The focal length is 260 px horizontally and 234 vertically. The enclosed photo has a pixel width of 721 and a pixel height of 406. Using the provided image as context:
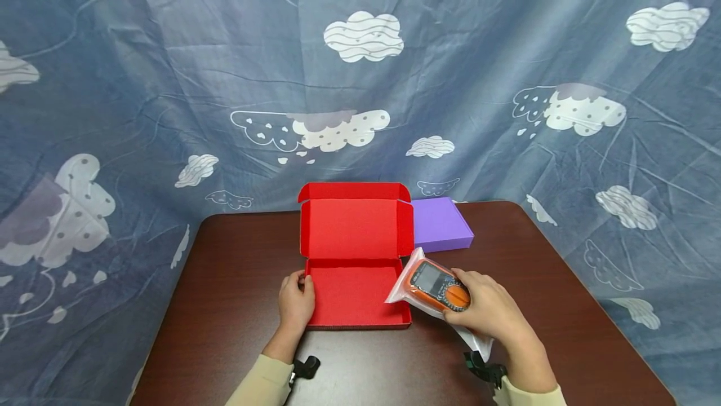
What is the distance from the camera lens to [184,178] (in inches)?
22.86

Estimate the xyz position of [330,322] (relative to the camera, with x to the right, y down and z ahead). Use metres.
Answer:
(-0.040, 0.287, 0.567)

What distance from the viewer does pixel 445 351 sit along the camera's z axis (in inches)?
21.74

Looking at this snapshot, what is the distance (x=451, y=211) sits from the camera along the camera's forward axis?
29.07 inches

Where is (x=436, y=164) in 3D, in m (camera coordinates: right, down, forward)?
(0.248, -0.124, 0.734)

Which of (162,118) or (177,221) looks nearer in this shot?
(162,118)

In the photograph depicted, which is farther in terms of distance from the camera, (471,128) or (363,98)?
(471,128)

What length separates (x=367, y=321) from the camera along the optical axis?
1.867 ft

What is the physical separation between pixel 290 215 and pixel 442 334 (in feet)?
1.77

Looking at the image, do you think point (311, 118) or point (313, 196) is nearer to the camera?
point (311, 118)

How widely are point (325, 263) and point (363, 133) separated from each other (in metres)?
0.36

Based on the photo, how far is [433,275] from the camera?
50.8 cm

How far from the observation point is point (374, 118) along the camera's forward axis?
547 millimetres

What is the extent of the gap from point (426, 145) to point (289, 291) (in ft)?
1.75

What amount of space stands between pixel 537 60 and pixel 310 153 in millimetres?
522

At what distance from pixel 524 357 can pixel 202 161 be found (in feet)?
2.42

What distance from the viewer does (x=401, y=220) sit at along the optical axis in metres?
0.64

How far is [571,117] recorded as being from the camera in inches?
25.85

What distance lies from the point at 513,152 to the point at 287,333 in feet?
2.48

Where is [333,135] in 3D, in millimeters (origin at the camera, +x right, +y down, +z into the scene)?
(-33, -164, 563)

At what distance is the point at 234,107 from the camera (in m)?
0.50

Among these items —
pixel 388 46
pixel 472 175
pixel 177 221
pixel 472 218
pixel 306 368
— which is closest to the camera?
pixel 388 46

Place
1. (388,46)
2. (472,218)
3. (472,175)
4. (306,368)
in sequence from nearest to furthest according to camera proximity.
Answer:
(388,46) < (306,368) < (472,175) < (472,218)
